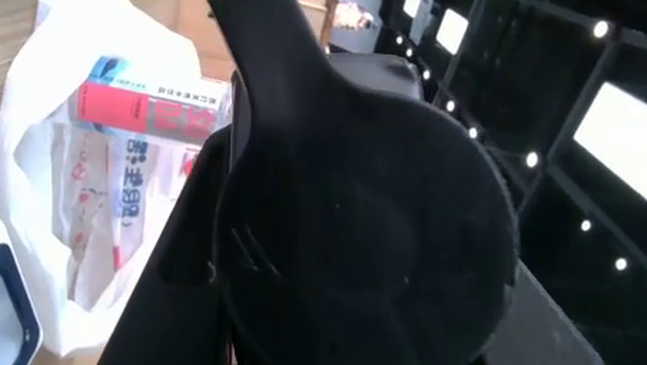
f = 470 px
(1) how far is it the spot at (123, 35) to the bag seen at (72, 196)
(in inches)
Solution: Approximately 8.2 in.
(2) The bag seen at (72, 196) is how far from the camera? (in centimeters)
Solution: Approximately 45.2 cm.
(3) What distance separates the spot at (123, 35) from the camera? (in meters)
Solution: Approximately 0.323 m.
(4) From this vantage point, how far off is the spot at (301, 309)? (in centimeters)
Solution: Approximately 6.0 cm.
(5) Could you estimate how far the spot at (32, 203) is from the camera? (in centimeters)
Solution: Approximately 28.6 cm.
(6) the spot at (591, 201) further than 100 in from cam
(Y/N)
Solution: Y.
